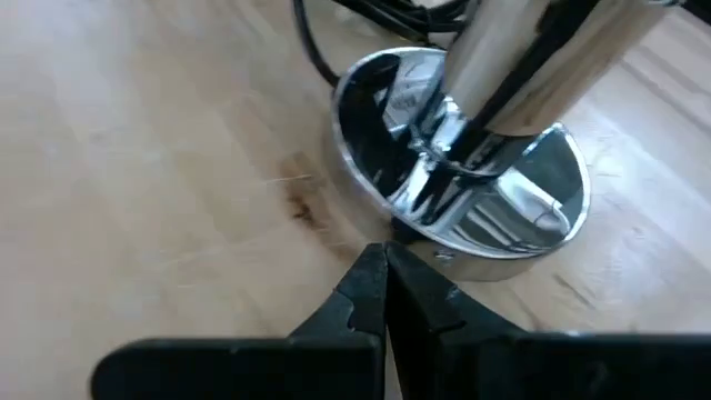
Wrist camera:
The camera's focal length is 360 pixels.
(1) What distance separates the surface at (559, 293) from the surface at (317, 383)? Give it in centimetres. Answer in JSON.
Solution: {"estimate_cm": 12.5}
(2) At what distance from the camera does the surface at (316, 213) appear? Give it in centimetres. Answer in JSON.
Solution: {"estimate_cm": 12.8}
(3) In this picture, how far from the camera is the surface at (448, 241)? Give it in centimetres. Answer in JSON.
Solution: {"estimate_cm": 11.6}
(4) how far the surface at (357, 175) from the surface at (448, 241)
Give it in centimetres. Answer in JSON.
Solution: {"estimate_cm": 3.8}
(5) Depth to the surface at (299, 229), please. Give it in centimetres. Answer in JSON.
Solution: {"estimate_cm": 12.4}
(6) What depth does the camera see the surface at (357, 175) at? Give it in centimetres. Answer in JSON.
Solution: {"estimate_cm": 12.3}
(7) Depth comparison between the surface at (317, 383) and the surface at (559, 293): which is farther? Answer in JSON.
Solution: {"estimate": "surface at (559, 293)"}
